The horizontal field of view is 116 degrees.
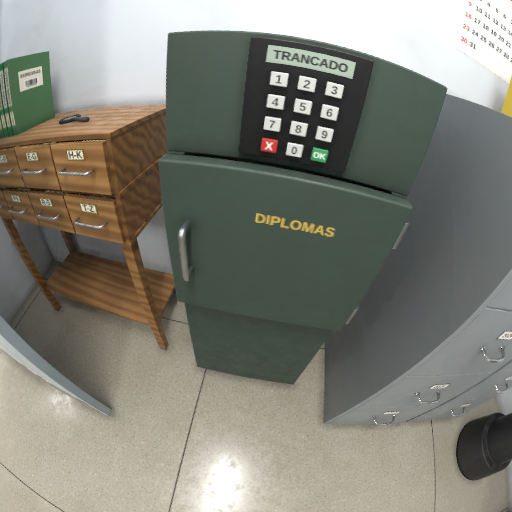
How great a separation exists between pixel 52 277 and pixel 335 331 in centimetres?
164.7

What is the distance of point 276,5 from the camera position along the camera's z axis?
1.629 feet

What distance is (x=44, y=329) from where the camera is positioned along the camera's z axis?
1.122 m

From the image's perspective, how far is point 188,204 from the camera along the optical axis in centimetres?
48.9

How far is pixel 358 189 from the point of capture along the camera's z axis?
16.75 inches

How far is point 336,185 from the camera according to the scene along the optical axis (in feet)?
1.385

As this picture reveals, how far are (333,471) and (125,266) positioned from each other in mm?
1525

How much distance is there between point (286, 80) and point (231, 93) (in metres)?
0.098

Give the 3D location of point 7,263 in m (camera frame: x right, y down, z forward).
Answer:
(-1.583, 0.048, 1.049)

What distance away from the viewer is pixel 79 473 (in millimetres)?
629

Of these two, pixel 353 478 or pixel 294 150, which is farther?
pixel 353 478

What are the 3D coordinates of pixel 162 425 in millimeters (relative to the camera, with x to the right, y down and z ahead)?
(-428, 776, 919)

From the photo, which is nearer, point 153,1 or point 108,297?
point 153,1

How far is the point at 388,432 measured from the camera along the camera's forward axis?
3.136ft

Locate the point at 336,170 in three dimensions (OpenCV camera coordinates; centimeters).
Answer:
(14.7, -15.6, 42.7)

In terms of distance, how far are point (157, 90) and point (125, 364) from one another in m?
1.264

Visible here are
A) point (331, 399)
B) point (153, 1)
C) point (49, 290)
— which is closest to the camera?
point (153, 1)

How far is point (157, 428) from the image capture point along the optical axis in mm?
903

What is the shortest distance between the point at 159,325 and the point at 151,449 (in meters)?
0.596

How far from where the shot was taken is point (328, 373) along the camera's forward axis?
115.2cm

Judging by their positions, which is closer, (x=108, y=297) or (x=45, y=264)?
(x=108, y=297)

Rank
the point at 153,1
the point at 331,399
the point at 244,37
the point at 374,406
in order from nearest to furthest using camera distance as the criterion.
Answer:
the point at 244,37, the point at 153,1, the point at 374,406, the point at 331,399

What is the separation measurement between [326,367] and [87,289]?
53.25 inches
